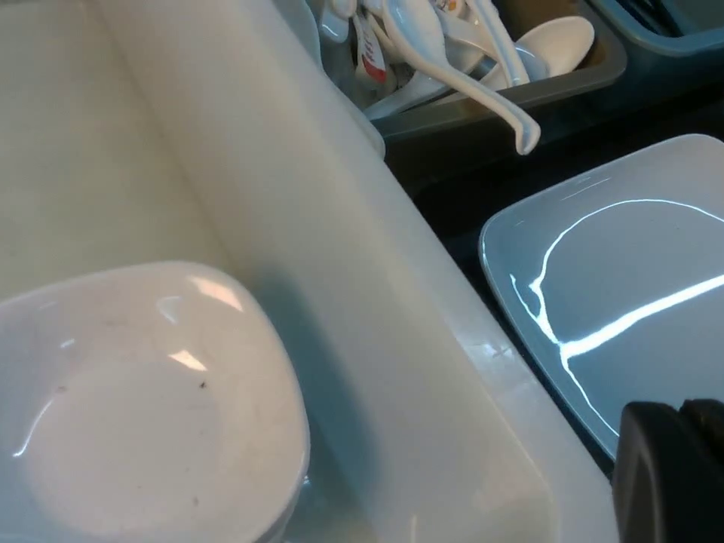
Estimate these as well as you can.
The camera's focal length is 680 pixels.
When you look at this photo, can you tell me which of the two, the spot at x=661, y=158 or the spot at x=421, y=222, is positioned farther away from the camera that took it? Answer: spot at x=661, y=158
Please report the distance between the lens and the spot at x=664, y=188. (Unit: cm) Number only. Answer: 46.3
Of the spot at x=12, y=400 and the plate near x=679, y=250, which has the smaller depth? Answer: spot at x=12, y=400
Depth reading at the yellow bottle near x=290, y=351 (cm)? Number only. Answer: no yellow bottle in view
